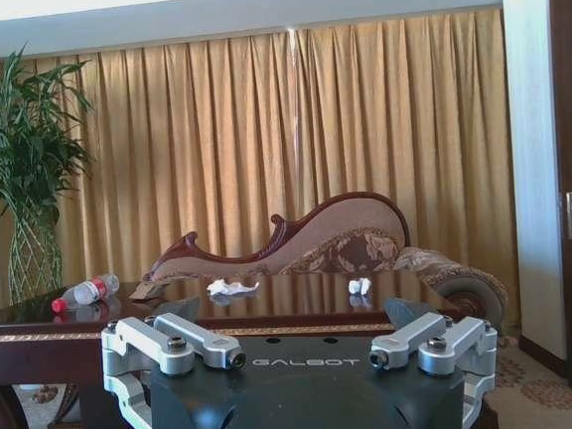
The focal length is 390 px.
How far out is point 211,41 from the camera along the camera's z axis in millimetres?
3024

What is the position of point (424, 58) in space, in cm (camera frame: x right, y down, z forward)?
(104.7, -118.6, 295.5)

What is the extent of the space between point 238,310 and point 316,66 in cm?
252.4

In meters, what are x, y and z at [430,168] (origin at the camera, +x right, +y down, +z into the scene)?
(1.095, -0.352, 2.977)

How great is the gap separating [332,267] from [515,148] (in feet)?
4.727

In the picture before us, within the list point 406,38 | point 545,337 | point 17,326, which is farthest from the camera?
point 406,38

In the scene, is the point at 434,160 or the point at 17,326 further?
the point at 434,160

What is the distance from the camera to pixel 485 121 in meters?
2.951

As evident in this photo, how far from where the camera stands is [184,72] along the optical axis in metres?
3.044

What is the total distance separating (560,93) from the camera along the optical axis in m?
2.031

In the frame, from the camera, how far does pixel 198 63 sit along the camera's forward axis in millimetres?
3033

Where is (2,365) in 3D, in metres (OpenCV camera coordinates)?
(-0.700, 0.374, 0.929)

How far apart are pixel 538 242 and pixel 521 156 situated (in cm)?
54.1

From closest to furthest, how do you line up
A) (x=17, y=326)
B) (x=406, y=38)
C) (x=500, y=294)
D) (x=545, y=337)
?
(x=17, y=326) < (x=500, y=294) < (x=545, y=337) < (x=406, y=38)

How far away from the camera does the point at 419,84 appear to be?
9.737ft

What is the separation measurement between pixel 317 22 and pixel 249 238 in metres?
1.705

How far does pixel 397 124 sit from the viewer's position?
2.990 meters

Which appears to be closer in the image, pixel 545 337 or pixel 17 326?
pixel 17 326

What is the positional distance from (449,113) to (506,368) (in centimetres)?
179.8

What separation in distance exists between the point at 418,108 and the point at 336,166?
757 millimetres

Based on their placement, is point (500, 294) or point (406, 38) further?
point (406, 38)

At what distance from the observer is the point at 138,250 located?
3.132 meters

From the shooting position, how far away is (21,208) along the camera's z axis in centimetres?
239.7
